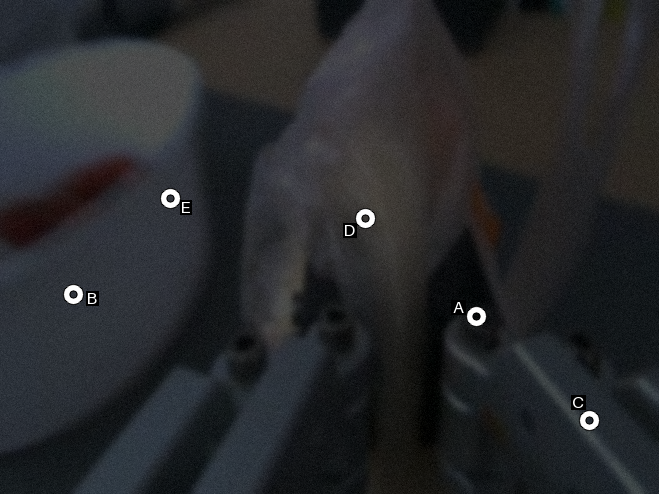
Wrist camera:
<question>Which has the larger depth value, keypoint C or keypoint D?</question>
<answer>keypoint D</answer>
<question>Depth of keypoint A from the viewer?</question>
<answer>~9.7 cm</answer>
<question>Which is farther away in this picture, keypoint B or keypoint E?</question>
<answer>keypoint E</answer>
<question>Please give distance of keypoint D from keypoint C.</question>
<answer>~5.6 cm</answer>
